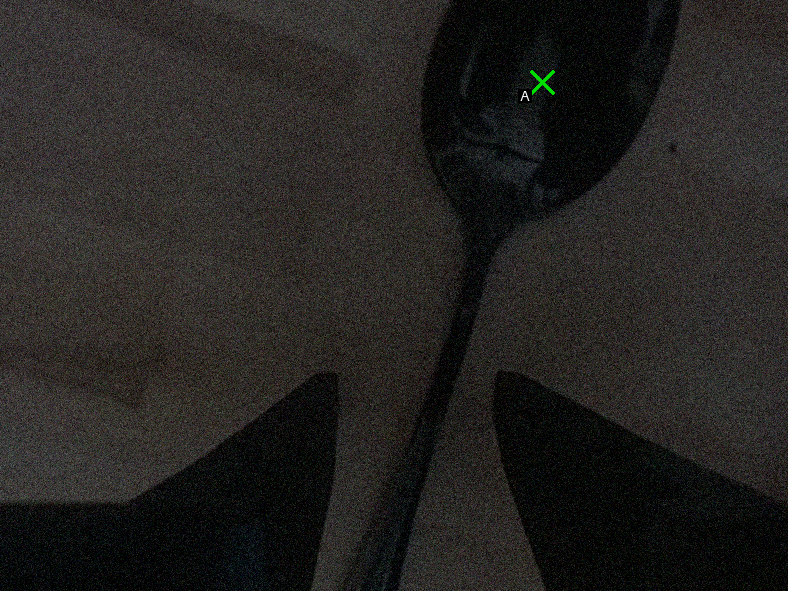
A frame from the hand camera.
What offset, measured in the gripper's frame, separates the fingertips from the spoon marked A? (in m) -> Right: 0.018 m, up: 0.058 m, back: 0.004 m
